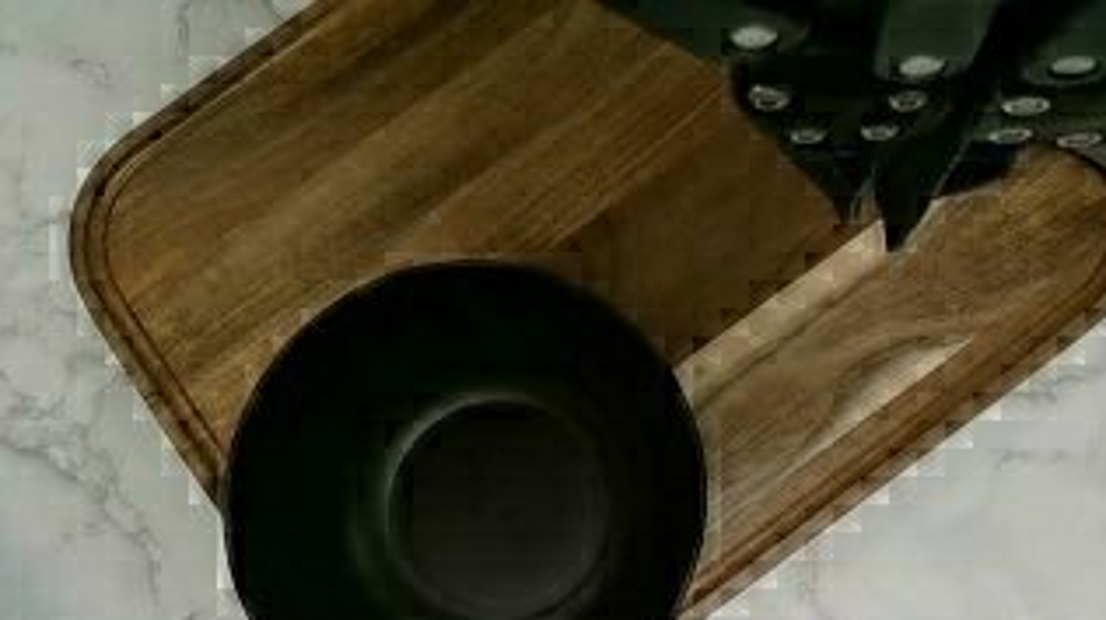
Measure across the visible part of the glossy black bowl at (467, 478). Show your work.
True size ≈ 16.7 cm
Edges: (246, 611), (681, 393)
Size in pixels = √((681 − 246)² + (611 − 393)²) = 487 px
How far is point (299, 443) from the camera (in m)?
0.406
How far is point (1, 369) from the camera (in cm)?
47.4
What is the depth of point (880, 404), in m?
0.444
